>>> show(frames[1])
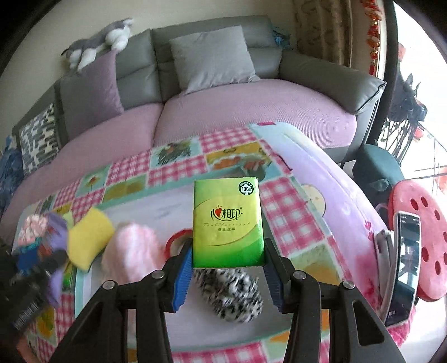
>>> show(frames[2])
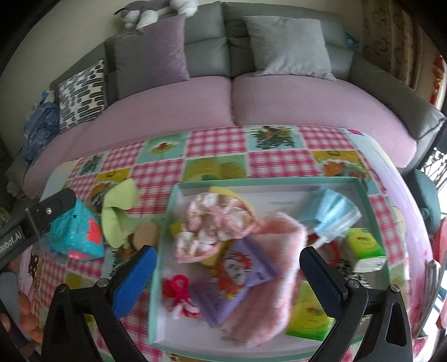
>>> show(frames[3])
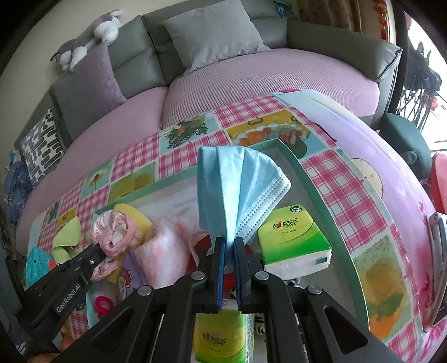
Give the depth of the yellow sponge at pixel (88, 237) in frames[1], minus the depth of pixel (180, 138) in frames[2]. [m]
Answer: -0.179 m
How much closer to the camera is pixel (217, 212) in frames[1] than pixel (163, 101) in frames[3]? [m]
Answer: 0.476 m
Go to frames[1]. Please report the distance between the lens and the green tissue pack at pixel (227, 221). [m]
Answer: ~0.112 m
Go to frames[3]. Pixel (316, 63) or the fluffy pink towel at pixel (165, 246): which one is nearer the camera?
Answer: the fluffy pink towel at pixel (165, 246)
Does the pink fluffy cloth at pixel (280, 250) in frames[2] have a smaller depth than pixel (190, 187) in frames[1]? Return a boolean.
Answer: true
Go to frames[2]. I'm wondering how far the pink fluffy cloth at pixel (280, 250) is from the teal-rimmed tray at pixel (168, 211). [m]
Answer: ~0.158 m
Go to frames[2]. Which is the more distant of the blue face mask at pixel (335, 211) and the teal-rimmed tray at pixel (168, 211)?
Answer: the teal-rimmed tray
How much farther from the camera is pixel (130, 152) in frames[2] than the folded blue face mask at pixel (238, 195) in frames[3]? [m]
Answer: 0.252 m
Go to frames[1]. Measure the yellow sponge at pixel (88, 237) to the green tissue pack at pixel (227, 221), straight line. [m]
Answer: ~0.234 m
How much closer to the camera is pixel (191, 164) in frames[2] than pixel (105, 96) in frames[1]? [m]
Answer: 0.271 m
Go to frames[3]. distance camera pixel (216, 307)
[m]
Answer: ~0.062 m
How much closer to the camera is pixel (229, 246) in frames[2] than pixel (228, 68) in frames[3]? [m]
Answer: 0.304 m
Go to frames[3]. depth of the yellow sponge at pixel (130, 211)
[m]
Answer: ~0.187 m
